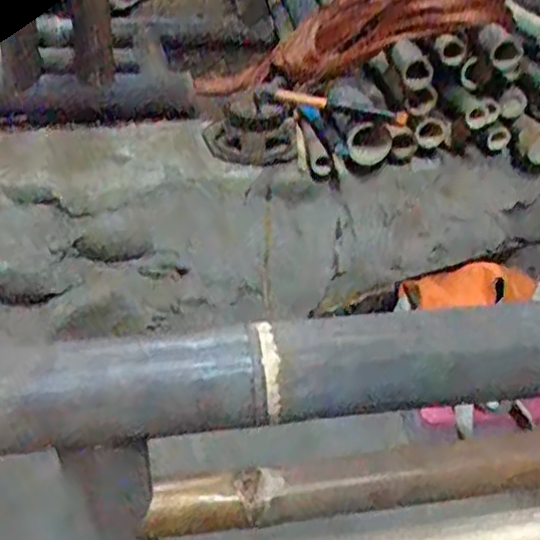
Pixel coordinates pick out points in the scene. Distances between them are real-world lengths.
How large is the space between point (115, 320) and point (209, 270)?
0.564 feet

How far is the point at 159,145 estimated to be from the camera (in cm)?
110.2

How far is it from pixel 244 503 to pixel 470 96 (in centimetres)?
78.1

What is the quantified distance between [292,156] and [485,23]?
34.5cm

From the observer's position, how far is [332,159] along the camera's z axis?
3.454ft

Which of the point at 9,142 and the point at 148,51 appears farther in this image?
the point at 148,51

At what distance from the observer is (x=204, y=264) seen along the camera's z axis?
1095mm

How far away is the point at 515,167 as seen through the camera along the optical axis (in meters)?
1.112

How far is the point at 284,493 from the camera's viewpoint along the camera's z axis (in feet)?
1.614

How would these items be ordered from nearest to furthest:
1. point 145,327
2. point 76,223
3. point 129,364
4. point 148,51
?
point 129,364 < point 76,223 < point 145,327 < point 148,51

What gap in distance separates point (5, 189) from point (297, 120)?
45.1cm

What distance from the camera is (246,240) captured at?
1.084 m

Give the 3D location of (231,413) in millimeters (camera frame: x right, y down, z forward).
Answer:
(-23, 84, 408)

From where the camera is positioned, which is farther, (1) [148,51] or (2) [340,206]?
(1) [148,51]

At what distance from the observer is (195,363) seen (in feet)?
1.327

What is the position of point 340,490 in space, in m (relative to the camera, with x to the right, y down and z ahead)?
(0.050, 0.157, 0.493)

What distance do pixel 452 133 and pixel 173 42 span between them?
63.9 cm

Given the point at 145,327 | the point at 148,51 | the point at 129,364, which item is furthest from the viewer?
the point at 148,51

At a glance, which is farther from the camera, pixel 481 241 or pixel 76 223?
pixel 481 241

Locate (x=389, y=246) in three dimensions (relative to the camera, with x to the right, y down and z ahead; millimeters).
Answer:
(200, -39, 1160)

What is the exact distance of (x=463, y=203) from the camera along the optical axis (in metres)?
1.144

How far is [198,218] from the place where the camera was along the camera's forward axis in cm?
105.1

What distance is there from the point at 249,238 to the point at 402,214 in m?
0.256
